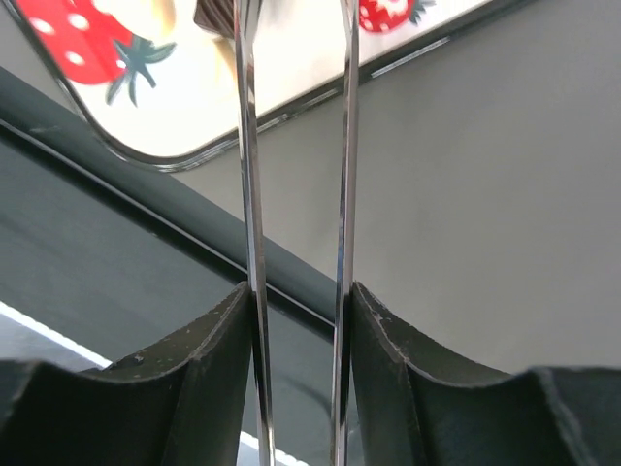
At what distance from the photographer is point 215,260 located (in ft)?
0.824

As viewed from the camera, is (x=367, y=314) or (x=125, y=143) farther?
(x=125, y=143)

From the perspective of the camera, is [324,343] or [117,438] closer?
[117,438]

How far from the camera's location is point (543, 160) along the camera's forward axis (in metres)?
0.194

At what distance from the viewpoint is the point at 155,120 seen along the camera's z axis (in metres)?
0.200

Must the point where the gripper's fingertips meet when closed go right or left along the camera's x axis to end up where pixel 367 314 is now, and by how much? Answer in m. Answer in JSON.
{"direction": "right", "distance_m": 0.020}

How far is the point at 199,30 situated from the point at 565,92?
178mm

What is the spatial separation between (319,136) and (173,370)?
0.160 meters

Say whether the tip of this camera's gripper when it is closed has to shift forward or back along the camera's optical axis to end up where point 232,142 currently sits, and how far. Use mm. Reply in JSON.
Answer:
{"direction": "forward", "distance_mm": 43}

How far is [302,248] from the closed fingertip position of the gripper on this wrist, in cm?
8.4

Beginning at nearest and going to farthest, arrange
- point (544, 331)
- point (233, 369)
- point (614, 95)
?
point (233, 369) < point (614, 95) < point (544, 331)

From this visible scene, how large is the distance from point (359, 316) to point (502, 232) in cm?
14.0

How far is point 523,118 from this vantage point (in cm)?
18.7

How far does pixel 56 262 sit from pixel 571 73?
1.027 ft

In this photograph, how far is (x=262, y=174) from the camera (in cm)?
21.5

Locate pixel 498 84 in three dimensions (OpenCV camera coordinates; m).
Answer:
(0.091, -0.073, 0.182)

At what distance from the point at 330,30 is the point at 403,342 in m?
0.150

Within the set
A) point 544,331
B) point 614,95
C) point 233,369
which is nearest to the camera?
point 233,369

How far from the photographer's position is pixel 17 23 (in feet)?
0.585

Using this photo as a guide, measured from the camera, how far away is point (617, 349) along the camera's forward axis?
24.0cm

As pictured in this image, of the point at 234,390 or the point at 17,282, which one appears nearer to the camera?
the point at 234,390

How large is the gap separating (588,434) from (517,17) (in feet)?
0.633

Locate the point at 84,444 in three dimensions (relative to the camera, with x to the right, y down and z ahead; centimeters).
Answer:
(-2.3, 2.1, 3.9)

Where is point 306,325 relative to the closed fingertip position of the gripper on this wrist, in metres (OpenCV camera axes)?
(0.001, 0.041, 0.111)

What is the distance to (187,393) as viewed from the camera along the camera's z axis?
0.060 meters

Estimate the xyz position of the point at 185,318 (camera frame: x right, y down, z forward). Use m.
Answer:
(-0.085, 0.056, 0.259)

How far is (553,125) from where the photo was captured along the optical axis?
18.7 centimetres
